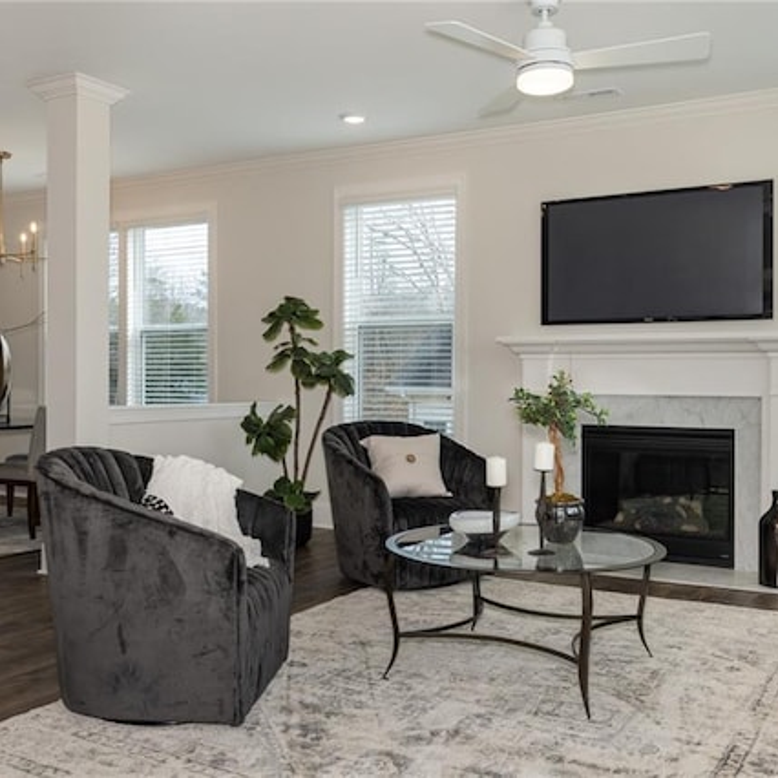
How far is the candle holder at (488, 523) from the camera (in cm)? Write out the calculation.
Edge pixels: (490, 487), (490, 558)
Real span ≈ 27.9 cm
Span in the image = 558 - 487 = 71 px
Focal length ≈ 930 px
Distance = focal length * real span / span in the image = 930 * 27.9 / 71 = 365.5 cm
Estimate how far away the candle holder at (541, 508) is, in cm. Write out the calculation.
Edge pixels: (541, 470), (541, 556)
Real span ≈ 34.2 cm
Span in the image = 556 - 470 = 86 px
Distance = focal length * real span / span in the image = 930 * 34.2 / 86 = 369.8 cm
